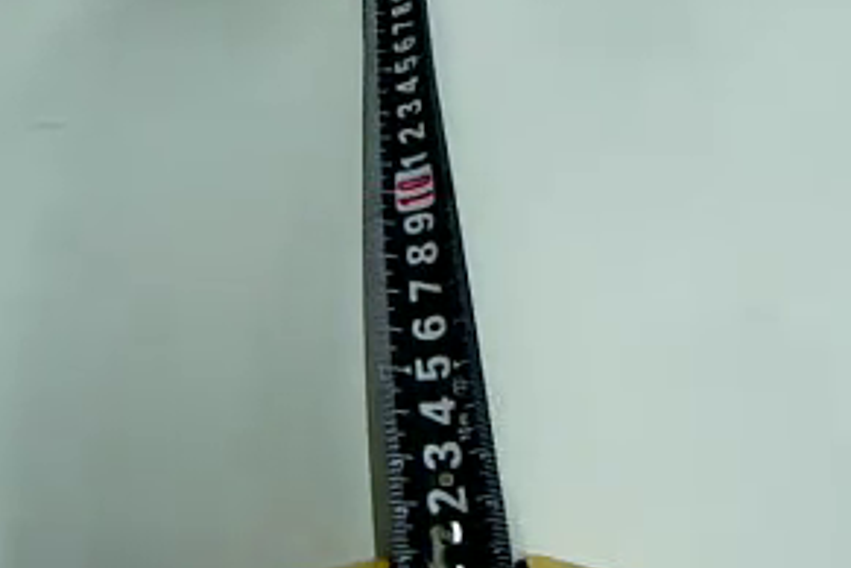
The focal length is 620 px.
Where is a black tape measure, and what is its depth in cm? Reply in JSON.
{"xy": [451, 551], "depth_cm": 11.4}
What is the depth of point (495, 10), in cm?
21.8
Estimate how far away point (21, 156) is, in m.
0.170
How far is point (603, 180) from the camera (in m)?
0.183
